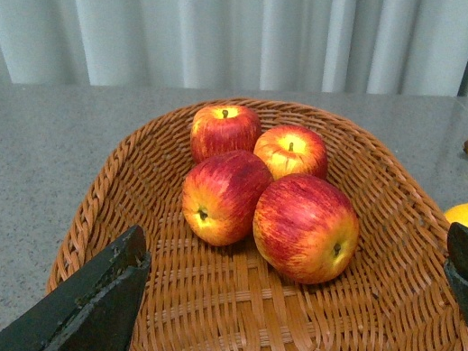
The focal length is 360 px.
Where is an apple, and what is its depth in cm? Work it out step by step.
Position in the image: (305, 227)
Edge pixels: (258, 199), (351, 258)
Apparent span = √((351 - 258)² + (258 - 199)²) = 110 px
Real span ≈ 7.4 cm
Distance from the camera = focal length · real span / apparent span = 360 · 7.4 / 110 = 24.2 cm
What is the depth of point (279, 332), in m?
0.23
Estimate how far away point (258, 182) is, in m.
0.26
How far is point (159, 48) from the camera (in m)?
0.64
